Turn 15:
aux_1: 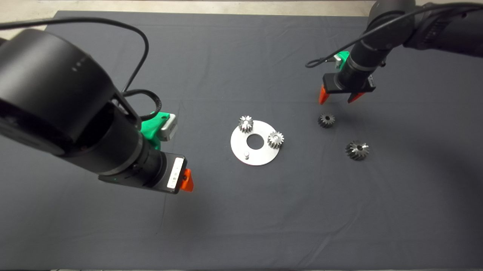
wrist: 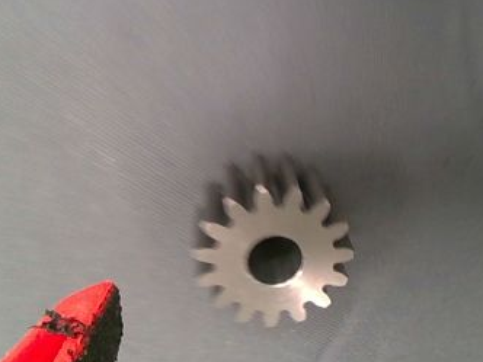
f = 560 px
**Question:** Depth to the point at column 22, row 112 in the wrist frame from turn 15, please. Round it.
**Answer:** The point at column 22, row 112 in the wrist frame from turn 15 sits about 0.15 m away.

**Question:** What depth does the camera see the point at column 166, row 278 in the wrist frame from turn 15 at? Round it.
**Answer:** Close to 0.18 m.

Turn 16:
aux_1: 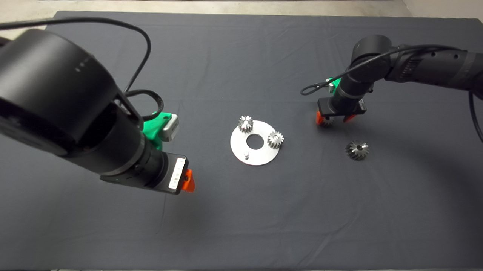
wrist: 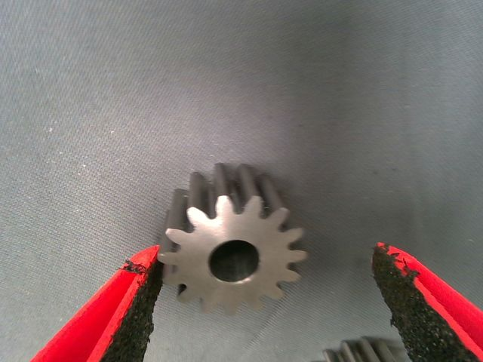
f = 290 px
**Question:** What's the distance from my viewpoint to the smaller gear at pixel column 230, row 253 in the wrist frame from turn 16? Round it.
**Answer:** It's about 0.09 m away.

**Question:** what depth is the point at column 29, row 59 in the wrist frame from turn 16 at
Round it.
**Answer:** Approximately 0.08 m.

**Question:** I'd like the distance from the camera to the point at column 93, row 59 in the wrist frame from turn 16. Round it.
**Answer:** Maybe 0.08 m.

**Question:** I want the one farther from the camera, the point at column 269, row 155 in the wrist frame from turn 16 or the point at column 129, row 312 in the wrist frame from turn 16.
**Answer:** That's the point at column 269, row 155 in the wrist frame from turn 16.

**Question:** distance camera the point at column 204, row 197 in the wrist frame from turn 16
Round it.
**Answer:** Roughly 0.09 m.

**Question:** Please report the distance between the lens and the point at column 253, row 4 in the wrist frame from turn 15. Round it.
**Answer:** It's about 0.14 m away.

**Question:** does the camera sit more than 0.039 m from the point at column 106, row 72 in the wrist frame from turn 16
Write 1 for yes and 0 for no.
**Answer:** 1

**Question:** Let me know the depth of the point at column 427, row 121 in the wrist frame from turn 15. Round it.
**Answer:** I'd say 0.16 m.

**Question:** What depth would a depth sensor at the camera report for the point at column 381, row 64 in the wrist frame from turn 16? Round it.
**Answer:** Approximately 0.09 m.

